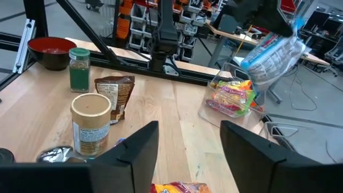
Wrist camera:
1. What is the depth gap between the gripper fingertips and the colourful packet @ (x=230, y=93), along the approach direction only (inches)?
13.8
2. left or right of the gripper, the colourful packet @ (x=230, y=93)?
right
